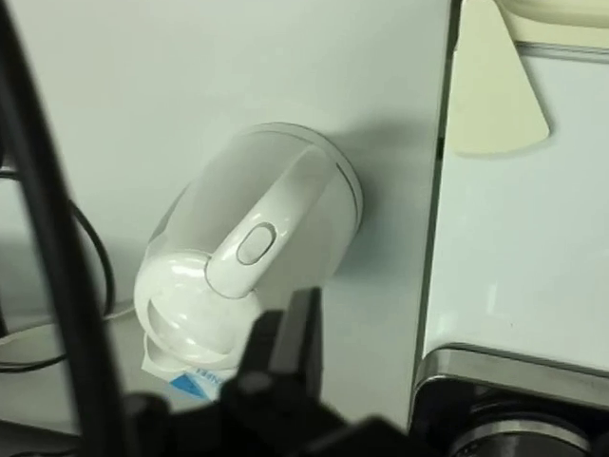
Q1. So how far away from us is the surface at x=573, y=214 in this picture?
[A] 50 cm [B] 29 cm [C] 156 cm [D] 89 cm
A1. A

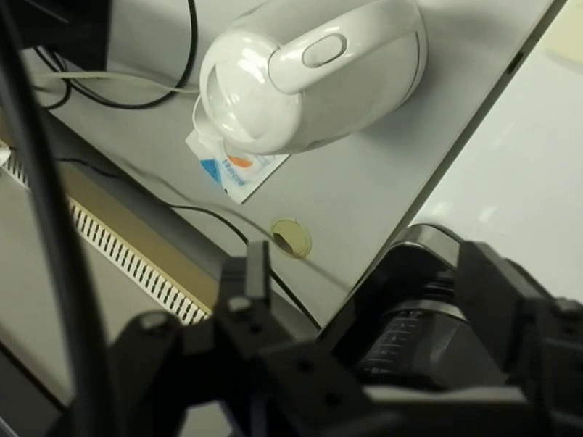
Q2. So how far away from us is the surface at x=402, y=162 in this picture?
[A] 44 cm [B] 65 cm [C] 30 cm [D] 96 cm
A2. B

